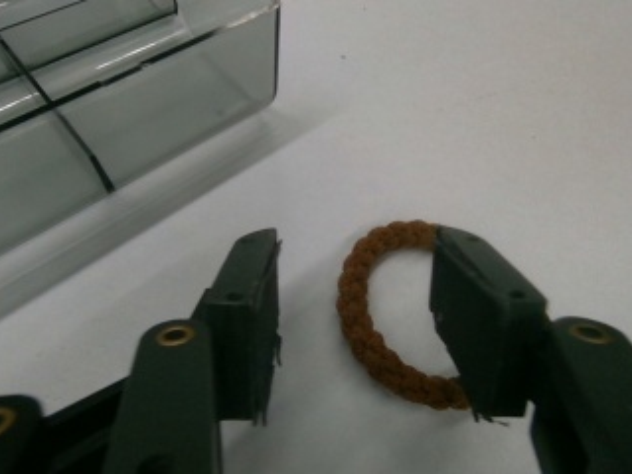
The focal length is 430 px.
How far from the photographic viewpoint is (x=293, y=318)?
120 mm

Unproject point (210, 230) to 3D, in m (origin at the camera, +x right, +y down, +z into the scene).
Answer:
(-0.032, -0.002, 0.131)

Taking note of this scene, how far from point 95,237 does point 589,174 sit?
0.17 m

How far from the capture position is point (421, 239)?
0.434 feet

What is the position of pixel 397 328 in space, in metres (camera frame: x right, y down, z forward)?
(0.023, 0.026, 0.121)

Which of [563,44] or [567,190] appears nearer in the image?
[567,190]

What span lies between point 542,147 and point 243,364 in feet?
0.47

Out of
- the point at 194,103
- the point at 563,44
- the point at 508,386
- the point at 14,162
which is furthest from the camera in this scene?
the point at 563,44

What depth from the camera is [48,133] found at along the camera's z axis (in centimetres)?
9.4

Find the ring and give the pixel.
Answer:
[364, 316]

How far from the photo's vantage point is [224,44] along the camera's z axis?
0.11 m

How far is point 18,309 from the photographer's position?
0.12 meters

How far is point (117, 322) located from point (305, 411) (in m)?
0.06

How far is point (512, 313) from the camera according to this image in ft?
0.22

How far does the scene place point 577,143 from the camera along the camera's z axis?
16.3cm

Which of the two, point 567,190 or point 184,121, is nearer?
point 184,121

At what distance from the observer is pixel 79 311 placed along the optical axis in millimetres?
116

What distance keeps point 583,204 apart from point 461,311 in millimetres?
97
